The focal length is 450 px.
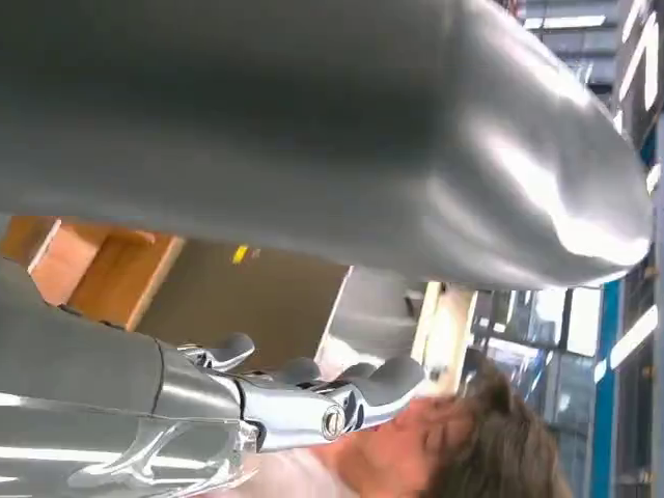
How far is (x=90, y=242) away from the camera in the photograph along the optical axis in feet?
1.127

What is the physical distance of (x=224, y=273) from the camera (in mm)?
484

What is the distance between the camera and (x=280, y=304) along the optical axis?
16.51 inches

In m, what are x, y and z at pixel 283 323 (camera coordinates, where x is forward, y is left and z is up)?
(0.403, 0.044, -0.067)

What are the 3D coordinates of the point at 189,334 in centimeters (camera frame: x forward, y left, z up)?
(45.2, 14.7, -8.8)

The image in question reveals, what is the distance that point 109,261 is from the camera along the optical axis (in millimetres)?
342

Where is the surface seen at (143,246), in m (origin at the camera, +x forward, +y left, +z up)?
(0.342, 0.147, 0.002)

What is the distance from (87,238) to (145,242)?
1.91 inches

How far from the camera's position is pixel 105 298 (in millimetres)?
324

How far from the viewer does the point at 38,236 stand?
0.268 m

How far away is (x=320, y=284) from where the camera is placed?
16.16 inches

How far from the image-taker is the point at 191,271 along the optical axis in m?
0.513

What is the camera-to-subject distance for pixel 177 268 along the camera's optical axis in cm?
52.9
